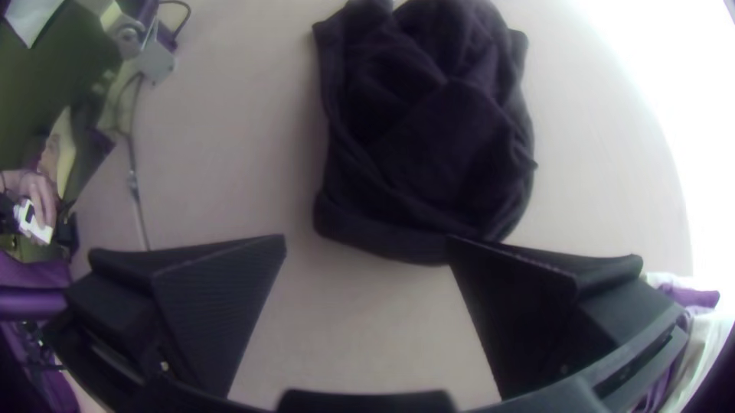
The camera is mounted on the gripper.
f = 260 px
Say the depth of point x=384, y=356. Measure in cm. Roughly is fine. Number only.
20
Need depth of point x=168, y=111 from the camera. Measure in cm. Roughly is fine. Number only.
27
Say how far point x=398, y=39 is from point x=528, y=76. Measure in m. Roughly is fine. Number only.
0.17
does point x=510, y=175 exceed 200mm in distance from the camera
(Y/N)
N
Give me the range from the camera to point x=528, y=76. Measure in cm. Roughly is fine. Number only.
24
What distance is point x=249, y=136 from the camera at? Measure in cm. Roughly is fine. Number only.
25
